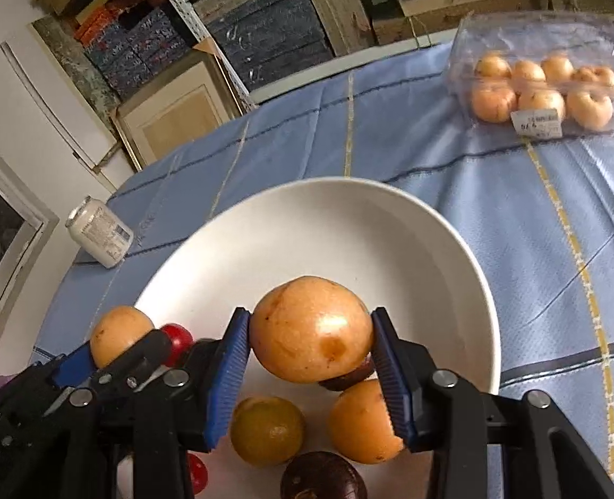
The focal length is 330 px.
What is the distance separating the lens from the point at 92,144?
3.991 feet

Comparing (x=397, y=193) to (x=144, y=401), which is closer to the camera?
(x=144, y=401)

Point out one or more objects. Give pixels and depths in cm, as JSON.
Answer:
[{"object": "smaller orange fruit", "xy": [359, 423], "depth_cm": 11.7}, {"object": "dark purple wrinkly fruit", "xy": [323, 492], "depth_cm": 10.6}, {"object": "yellow-green plum-like fruit", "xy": [267, 428], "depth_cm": 12.7}, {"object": "glossy orange-tan round fruit", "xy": [313, 327], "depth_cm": 10.4}]

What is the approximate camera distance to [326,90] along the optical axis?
1.289 ft

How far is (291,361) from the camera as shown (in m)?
0.10

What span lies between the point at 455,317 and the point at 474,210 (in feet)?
0.28

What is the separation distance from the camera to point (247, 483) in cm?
14.3

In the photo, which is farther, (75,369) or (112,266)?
(112,266)

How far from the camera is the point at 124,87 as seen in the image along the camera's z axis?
125.7 centimetres

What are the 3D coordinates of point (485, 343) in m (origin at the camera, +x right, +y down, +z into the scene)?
(0.072, 0.039, 0.114)

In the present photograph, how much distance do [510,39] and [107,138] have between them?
63.27 inches

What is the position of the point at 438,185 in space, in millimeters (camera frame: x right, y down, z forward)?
(94, -46, 218)

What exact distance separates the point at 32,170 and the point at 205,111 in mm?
797

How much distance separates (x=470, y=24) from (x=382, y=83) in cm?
13.7

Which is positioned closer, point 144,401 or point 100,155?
point 144,401

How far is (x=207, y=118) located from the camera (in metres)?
1.16

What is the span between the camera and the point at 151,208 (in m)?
0.44

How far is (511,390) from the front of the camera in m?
0.12
